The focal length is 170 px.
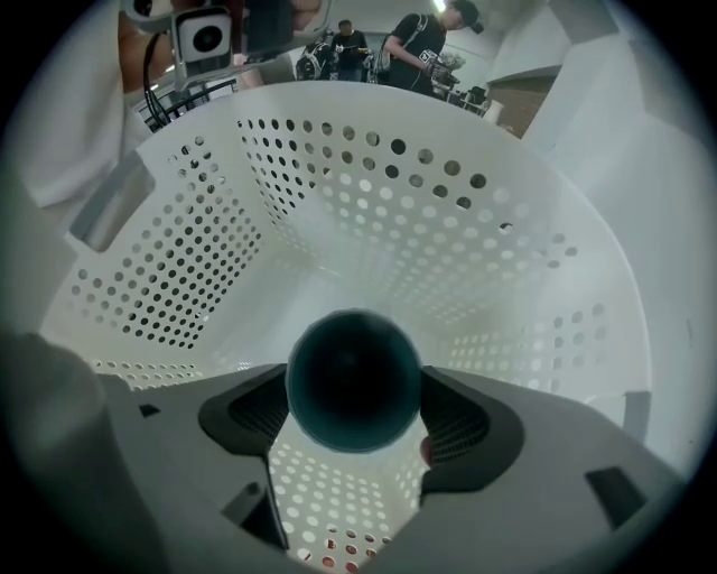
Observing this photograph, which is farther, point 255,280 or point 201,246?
point 255,280

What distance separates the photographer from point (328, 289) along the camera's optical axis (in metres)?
0.234

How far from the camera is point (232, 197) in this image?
0.497 ft

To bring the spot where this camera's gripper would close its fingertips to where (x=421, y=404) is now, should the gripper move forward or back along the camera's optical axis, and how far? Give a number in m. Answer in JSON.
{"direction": "back", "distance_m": 0.031}

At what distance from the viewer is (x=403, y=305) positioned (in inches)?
8.43

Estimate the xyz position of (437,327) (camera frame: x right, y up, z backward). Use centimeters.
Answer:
(10.9, -6.1, -20.4)

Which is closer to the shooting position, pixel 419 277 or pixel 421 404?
pixel 421 404

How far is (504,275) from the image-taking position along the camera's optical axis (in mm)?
104

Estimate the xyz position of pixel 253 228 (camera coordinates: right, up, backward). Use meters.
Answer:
(-0.136, 0.072, -0.200)

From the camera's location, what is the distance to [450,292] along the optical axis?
0.151m

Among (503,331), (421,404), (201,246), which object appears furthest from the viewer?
(201,246)

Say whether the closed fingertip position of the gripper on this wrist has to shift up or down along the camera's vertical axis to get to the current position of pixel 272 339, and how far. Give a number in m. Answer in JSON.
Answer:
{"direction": "down", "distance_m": 0.026}

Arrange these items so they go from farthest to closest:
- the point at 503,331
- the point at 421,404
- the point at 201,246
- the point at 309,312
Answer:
the point at 309,312 → the point at 201,246 → the point at 503,331 → the point at 421,404

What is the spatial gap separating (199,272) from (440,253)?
25.0 centimetres

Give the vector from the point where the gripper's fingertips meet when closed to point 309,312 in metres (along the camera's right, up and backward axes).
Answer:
(-0.055, 0.011, -0.118)

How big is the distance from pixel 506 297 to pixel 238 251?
11.93 inches

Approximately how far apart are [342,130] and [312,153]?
0.031 m

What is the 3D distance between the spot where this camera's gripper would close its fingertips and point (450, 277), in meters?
0.113

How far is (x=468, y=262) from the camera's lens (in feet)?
0.380

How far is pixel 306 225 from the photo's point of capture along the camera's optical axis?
0.590 ft

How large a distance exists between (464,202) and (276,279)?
0.797 feet

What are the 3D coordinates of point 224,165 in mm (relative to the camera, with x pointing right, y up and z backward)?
(-130, 116, -121)

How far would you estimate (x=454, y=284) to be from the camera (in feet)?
0.463

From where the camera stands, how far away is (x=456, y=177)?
2.97 inches

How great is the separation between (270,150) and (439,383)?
0.647ft

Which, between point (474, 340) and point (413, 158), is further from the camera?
point (474, 340)

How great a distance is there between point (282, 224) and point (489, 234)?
217mm
